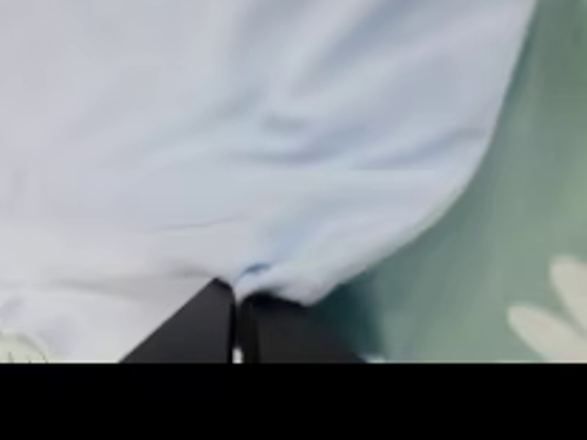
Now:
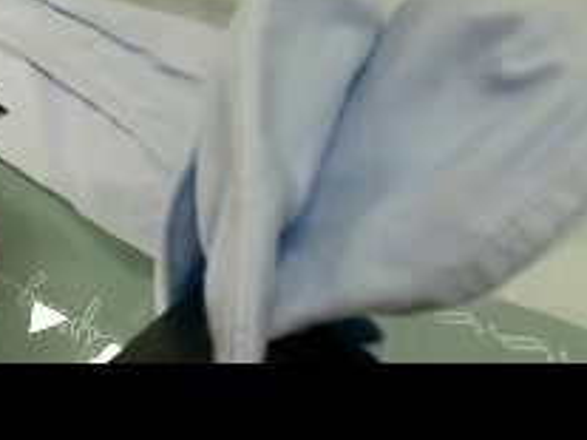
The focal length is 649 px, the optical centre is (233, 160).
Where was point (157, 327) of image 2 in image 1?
on the gripper
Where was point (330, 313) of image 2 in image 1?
moved
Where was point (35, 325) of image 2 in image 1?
out of view
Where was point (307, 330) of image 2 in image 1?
on the gripper
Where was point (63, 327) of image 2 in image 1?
out of view
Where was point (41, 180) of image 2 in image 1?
out of view
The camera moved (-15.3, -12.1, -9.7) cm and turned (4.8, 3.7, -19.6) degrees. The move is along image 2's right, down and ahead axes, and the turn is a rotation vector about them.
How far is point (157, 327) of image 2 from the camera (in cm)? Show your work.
Same point in image 1: it moves with the camera, so can't triangulate
Depth by eye ≈ 14.6 cm
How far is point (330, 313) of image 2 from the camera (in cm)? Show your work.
Same point in image 1: it moved, so can't triangulate
Depth by eye ≈ 17.6 cm
